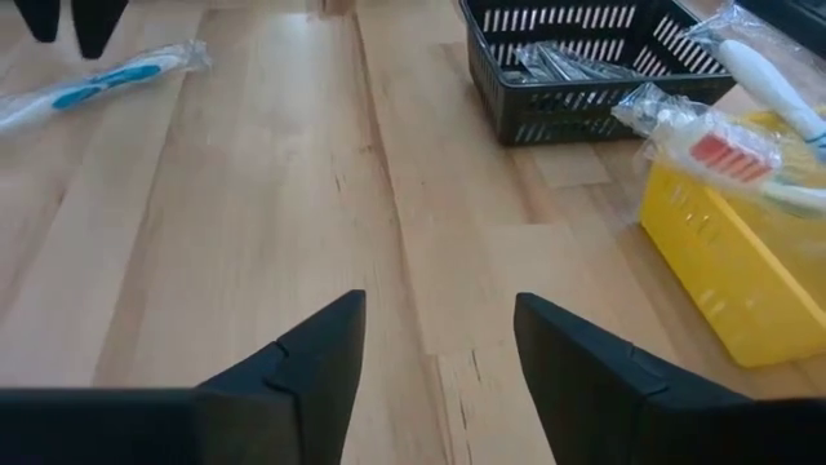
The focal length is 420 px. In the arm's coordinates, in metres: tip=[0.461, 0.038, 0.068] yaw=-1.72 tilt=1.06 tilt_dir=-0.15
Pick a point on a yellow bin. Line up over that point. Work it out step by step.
Yellow bin: at (736, 279)
Spot straight below the gripper: (432, 405)
Offset right in the image ≈ 0.120 m
Offset up in the image ≈ 0.037 m
Image right, in the arm's axes = (cos(yaw), sin(yaw)) = (cos(-1.72), sin(-1.72)) = (-0.149, -0.989)
Image up, in the arm's axes = (-sin(yaw), cos(yaw)) = (0.989, -0.149)
Move = offset right × image right + offset up × image up = 0.120 × (-0.149, -0.989) + 0.037 × (0.989, -0.149) = (0.019, -0.124) m
Goal = tip + move = (0.461, 0.038) + (0.019, -0.124) = (0.480, -0.086) m
Distance to move = √(0.019² + (-0.124)²) = 0.125 m
Lined up already (within 0.02 m)? 0.125 ≥ 0.02, so no
